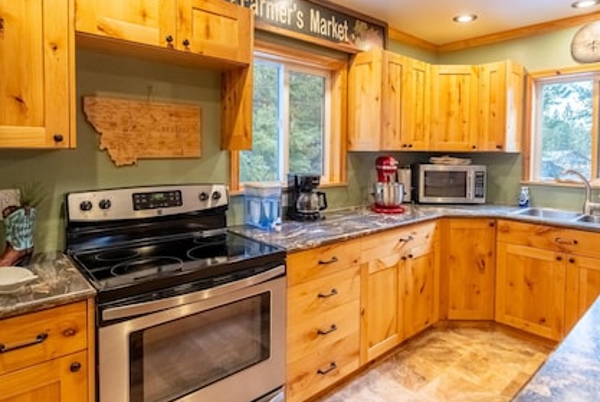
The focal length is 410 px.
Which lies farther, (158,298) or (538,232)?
(538,232)

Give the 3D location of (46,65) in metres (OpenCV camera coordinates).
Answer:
(-0.95, -0.52, 1.60)

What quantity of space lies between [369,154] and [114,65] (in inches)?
79.9

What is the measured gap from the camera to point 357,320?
2.49 metres

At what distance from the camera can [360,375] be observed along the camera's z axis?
8.60 feet

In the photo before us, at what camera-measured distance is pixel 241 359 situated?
1.90 metres

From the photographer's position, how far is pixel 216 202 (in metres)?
2.37

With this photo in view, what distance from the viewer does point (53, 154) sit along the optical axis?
1933 mm

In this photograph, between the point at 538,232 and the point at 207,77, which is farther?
the point at 538,232

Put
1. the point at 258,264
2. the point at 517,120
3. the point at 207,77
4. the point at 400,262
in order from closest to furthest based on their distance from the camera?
1. the point at 258,264
2. the point at 207,77
3. the point at 400,262
4. the point at 517,120

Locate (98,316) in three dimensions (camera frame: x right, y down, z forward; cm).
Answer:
(-67, 38, 151)

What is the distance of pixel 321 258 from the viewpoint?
2227 mm

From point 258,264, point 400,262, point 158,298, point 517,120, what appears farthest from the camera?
point 517,120

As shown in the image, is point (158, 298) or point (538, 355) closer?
point (158, 298)

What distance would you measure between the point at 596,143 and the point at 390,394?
2.43 m

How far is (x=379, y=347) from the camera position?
2671mm

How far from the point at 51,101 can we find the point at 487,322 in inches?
123

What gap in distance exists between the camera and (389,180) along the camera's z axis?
125 inches

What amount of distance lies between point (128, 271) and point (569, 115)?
335cm

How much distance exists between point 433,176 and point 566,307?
4.47ft

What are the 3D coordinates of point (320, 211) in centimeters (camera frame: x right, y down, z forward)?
(15, 6, 280)

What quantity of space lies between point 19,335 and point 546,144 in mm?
3646

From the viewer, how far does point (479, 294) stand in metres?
3.11
